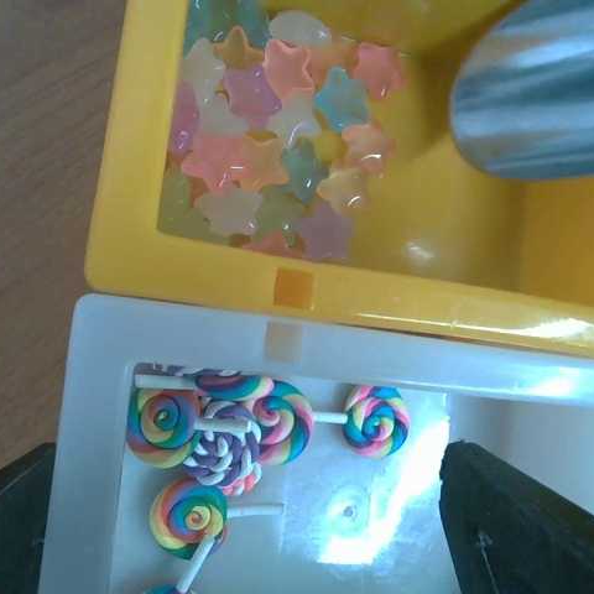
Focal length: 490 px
fingertip centering move for the shiny metal scoop at 555,93	Right: 0.084 meters / up: 0.067 meters.
tool-frame move to the yellow bin at 464,254	Right: 0.079 meters / up: 0.009 meters / forward: 0.105 meters.
the shiny metal scoop at 555,93 depth along approach from the jaw tips	0.078 meters.
